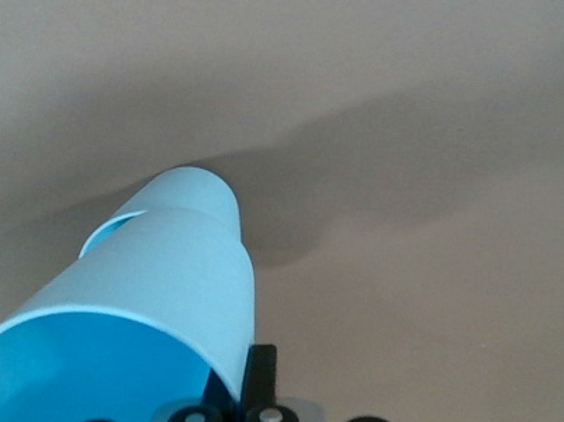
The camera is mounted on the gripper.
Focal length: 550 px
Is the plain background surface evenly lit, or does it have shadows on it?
It has soft shadows
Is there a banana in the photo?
No, there is no banana in the photo.
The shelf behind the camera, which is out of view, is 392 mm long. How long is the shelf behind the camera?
The shelf behind the camera is 392 mm long.
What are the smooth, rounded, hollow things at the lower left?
Light blue cups
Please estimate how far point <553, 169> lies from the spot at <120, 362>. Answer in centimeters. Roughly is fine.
roughly 25 cm
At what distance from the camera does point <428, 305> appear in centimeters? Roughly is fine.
roughly 34 cm
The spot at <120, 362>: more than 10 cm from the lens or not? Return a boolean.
true
